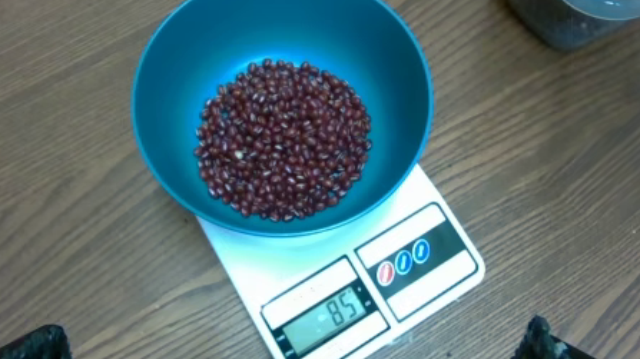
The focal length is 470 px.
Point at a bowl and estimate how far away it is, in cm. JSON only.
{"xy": [291, 15], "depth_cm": 31.3}
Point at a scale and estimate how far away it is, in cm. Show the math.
Position in the image: (338, 288)
Edges: (248, 309), (442, 198)
Size in the image = sqrt((442 - 248)^2 + (309 - 198)^2) = 224 px
Real size ≈ 15.3 cm
Depth = focal length * real size / size in the image = 470 * 15.3 / 224 = 32.1 cm
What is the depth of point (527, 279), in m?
0.327
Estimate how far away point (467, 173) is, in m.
0.354
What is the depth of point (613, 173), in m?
0.354
